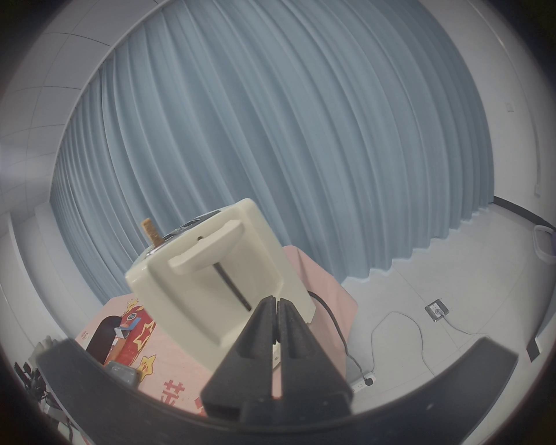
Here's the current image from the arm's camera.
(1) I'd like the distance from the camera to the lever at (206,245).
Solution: 9.8 centimeters
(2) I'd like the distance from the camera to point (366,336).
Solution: 63.8 centimeters
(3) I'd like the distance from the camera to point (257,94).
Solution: 64.4 centimeters
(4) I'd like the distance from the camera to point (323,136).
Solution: 69.8 centimeters
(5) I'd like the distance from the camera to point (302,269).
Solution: 30.3 centimeters
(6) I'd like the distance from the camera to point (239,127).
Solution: 67.9 centimeters
